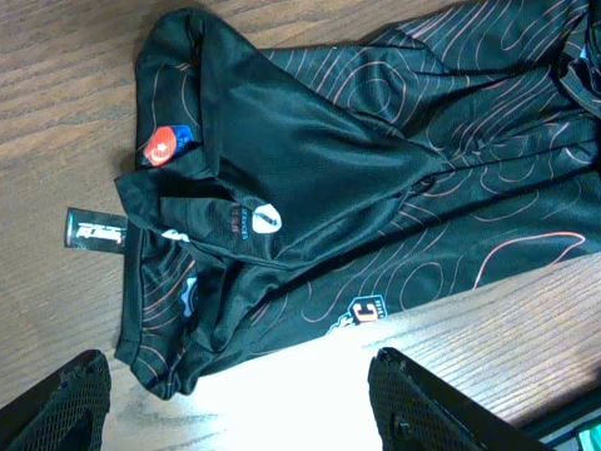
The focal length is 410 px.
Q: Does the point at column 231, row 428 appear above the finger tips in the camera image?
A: No
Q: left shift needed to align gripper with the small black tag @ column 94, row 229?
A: Yes
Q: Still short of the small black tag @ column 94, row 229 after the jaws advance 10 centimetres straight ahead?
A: Yes
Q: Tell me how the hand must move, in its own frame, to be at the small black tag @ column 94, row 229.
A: Left 11.3 centimetres; down 6.9 centimetres; forward 21.0 centimetres
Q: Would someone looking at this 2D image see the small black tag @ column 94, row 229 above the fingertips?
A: Yes
